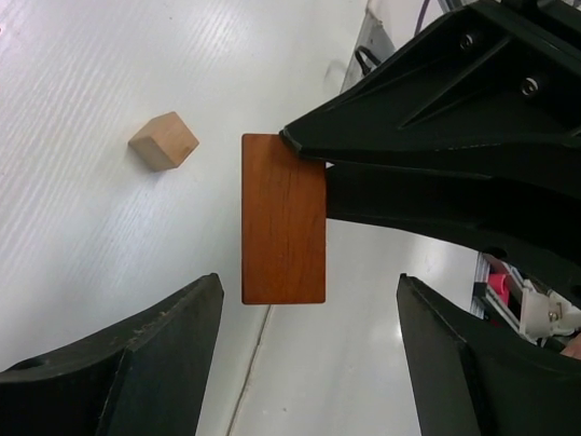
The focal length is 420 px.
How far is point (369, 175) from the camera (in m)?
0.17
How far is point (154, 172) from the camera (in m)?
0.32
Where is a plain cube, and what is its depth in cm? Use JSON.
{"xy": [165, 141], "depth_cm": 29.4}
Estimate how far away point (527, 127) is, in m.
0.13
